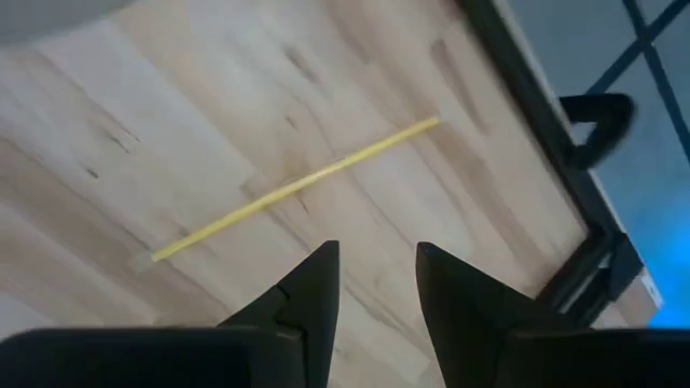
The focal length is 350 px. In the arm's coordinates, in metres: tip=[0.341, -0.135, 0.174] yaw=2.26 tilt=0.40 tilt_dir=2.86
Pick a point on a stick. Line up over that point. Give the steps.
Stick: pixel (291, 189)
Going straight down, the gripper lands at: (279, 187)
Gap right in the picture: about 0.009 m
Gap up in the picture: about -0.001 m
Picture right, in the arm's axes = (cos(yaw), sin(yaw)) = (cos(2.26), sin(2.26)) = (-0.636, 0.772)
Picture up, in the arm's axes = (-sin(yaw), cos(yaw)) = (-0.772, -0.636)
Move = gap right * picture right + gap up * picture up = 0.009 * (-0.636, 0.772) + (-0.001) * (-0.772, -0.636) = (-0.005, 0.008) m
New position = tip + move = (0.341, -0.135) + (-0.005, 0.008) = (0.336, -0.127) m
Distance to move = sqrt((-0.005)^2 + 0.008^2) = 0.009 m
Lined up before the move (within 0.02 m)? 0.009 < 0.02, so yes
